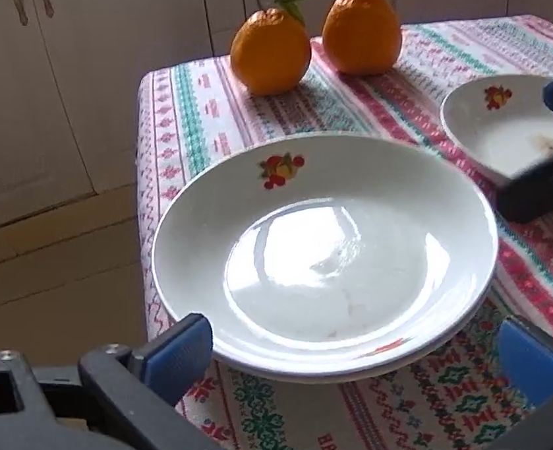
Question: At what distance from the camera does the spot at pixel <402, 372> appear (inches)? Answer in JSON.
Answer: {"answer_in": 8.7}

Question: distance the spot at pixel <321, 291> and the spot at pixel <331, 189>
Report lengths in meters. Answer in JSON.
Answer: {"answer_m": 0.082}

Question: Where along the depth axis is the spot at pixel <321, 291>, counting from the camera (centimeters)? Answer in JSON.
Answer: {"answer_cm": 25.5}

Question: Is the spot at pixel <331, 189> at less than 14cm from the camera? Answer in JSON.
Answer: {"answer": false}

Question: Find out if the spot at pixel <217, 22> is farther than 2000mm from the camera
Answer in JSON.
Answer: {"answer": false}

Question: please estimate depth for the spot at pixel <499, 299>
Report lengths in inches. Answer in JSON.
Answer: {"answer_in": 9.6}

